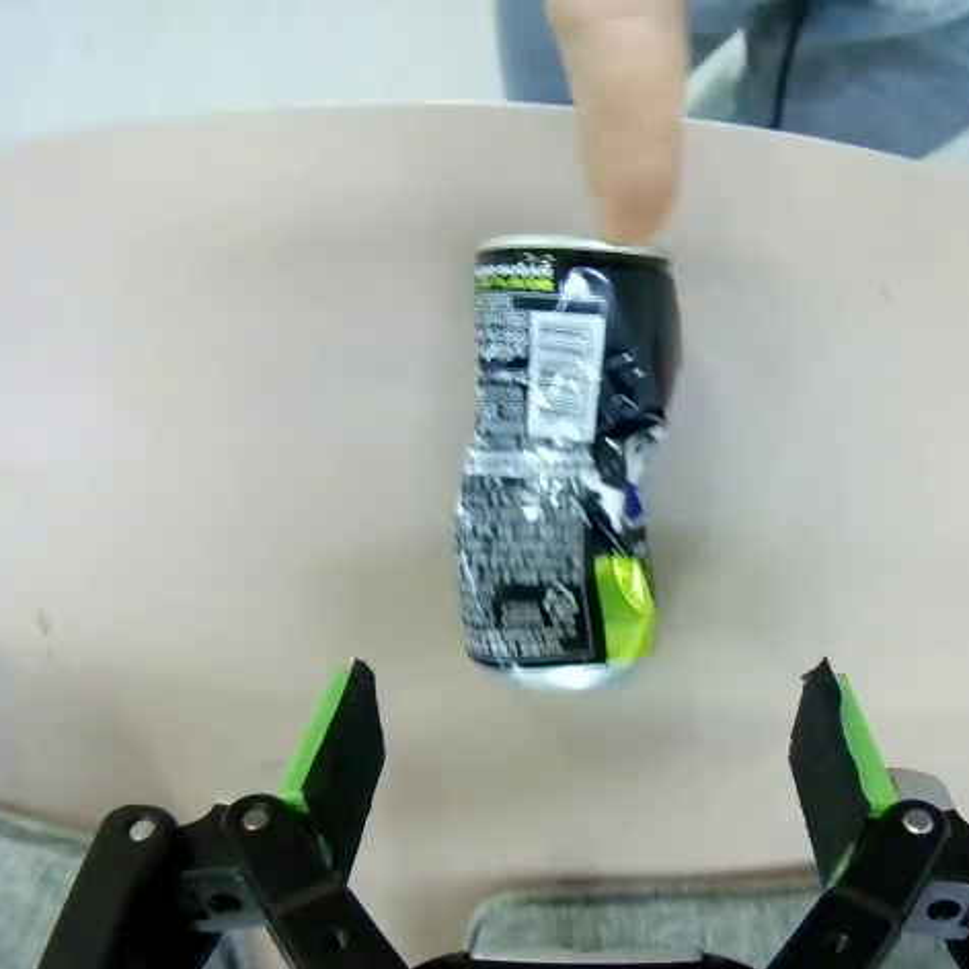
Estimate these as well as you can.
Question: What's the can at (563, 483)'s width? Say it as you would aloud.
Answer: four centimetres

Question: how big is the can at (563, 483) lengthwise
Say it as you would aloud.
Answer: ten centimetres

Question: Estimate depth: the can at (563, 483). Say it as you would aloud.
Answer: eighteen centimetres

